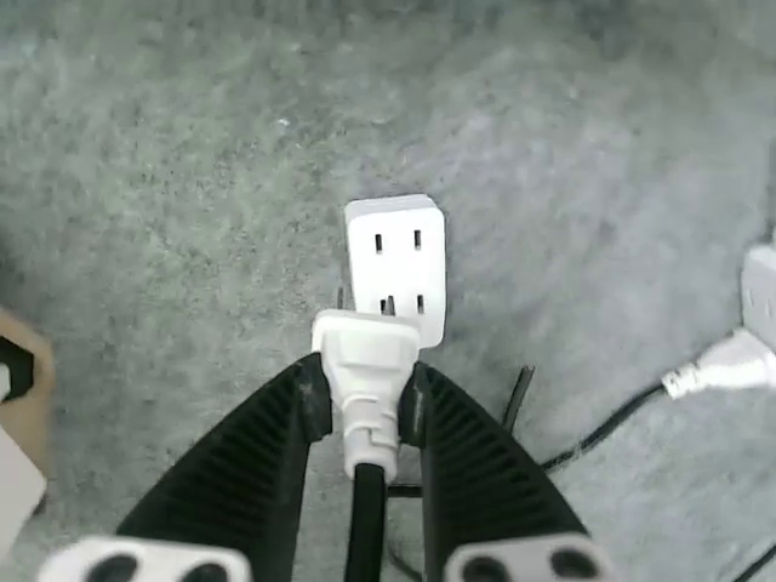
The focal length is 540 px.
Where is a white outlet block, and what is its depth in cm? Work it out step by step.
Pixel: (394, 255)
Edge pixels: (351, 270), (445, 270)
Span in pixels = 445 − 351 = 94 px
True span ≈ 3.0 cm
Distance from the camera = focal length × true span / span in pixels = 540 × 3.0 / 94 = 17.2 cm
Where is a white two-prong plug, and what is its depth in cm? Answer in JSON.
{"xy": [364, 359], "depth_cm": 13.1}
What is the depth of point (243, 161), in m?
0.171
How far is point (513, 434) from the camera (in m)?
0.226
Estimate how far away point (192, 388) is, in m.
0.197
